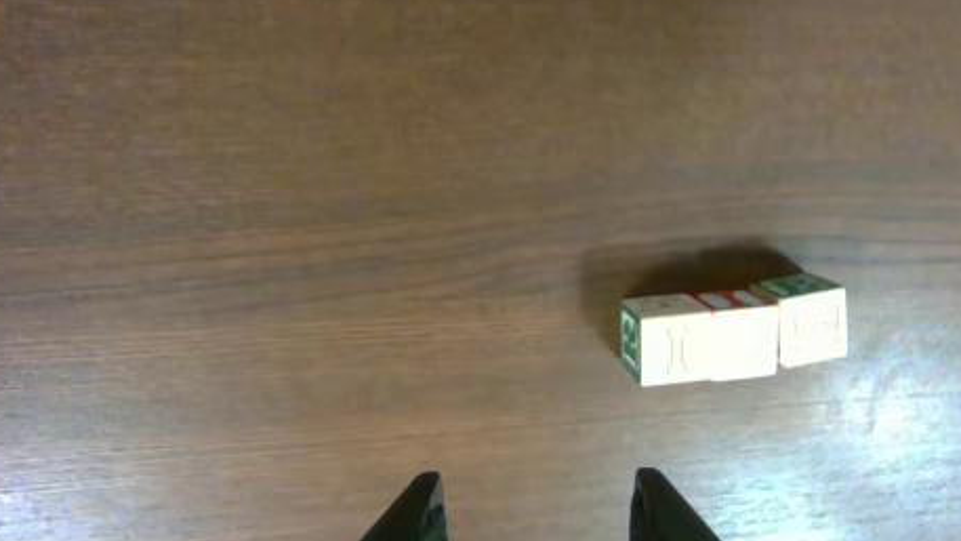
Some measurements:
Left or right: which way must the jaws travel to line up with the cube near [806, 295]? Answer in a sentence. To reach the cube near [806, 295], the hand has to go right.
How far does the hand have to reach forward to get level with the cube near [806, 295]? No need to be exact. Answer in a sentence. The fingertips would come level with the cube near [806, 295] after a forward move of 18cm.
